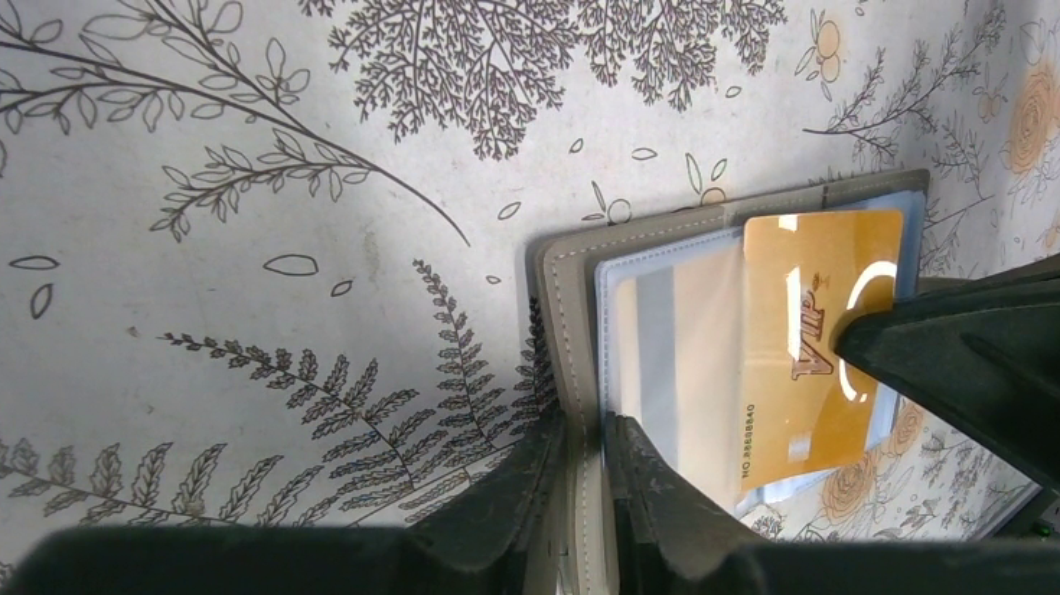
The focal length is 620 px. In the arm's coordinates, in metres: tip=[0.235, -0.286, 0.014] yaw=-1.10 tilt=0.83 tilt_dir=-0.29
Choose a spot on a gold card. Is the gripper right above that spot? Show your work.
Gold card: at (819, 255)
Spot straight below the gripper: (586, 430)
Gap right in the image: about 0.076 m
Gap up in the image: about 0.037 m
Image right, in the arm's axes = (cos(yaw), sin(yaw)) = (cos(-1.10), sin(-1.10)) = (0.454, -0.891)
Image up, in the arm's axes = (-sin(yaw), cos(yaw)) = (0.891, 0.454)
Move = gap right * image right + gap up * image up = 0.076 * (0.454, -0.891) + 0.037 * (0.891, 0.454) = (0.067, -0.051) m
Goal = tip + move = (0.235, -0.286) + (0.067, -0.051) = (0.302, -0.337) m
Length of the move = sqrt(0.067^2 + (-0.051)^2) = 0.084 m
Lined up (within 0.02 m)? 0.084 >= 0.02, so no
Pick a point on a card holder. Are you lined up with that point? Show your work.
Card holder: at (568, 255)
Spot straight below the gripper: (586, 430)
Gap right in the image: about -0.003 m
Gap up in the image: about 0.042 m
Image right, in the arm's axes = (cos(yaw), sin(yaw)) = (cos(-1.10), sin(-1.10)) = (0.454, -0.891)
Image up, in the arm's axes = (-sin(yaw), cos(yaw)) = (0.891, 0.454)
Move = gap right * image right + gap up * image up = -0.003 * (0.454, -0.891) + 0.042 * (0.891, 0.454) = (0.036, 0.022) m
Goal = tip + move = (0.235, -0.286) + (0.036, 0.022) = (0.271, -0.264) m
Length of the move = sqrt(0.036^2 + 0.022^2) = 0.042 m
Lined up (within 0.02 m)? 0.042 >= 0.02, so no
